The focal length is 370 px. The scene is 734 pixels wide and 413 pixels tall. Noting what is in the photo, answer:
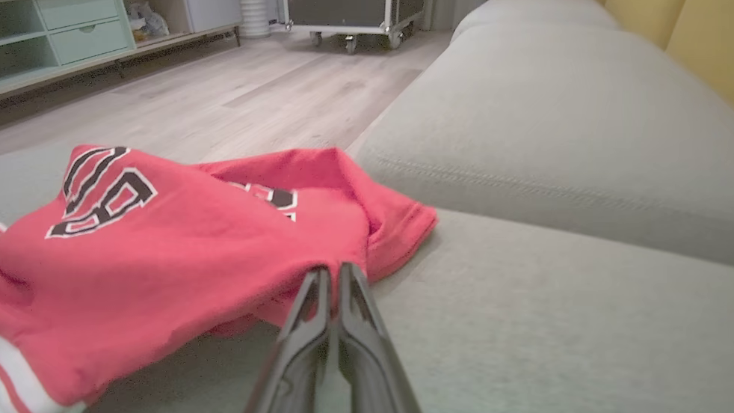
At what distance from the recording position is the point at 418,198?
1.505ft

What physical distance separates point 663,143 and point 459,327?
42.4 centimetres

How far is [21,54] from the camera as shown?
1.61 meters

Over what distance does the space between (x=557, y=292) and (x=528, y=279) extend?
17 millimetres

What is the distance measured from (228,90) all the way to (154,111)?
0.38m

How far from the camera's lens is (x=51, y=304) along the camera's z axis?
0.462 feet

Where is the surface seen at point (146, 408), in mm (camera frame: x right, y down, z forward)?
(-95, 87, 142)

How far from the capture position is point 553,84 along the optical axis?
0.62 m

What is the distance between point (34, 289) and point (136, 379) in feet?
0.20

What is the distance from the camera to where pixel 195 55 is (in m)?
2.52

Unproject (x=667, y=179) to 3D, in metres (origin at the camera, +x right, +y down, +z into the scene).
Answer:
(0.312, -0.027, 0.411)

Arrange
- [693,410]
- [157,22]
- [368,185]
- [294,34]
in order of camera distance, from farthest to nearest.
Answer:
[294,34] > [157,22] > [368,185] > [693,410]

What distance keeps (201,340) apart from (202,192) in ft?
0.27

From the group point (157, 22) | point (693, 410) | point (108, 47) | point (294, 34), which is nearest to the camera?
point (693, 410)

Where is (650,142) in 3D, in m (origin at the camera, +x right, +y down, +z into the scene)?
(0.328, -0.073, 0.462)

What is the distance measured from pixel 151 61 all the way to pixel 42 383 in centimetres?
280.3

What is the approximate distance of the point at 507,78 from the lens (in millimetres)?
647

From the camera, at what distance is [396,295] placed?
210 millimetres

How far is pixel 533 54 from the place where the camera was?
0.80 metres

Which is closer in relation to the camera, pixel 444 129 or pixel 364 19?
pixel 444 129

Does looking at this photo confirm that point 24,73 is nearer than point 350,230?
No

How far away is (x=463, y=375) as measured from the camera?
16.6 centimetres

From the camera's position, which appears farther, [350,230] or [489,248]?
[489,248]
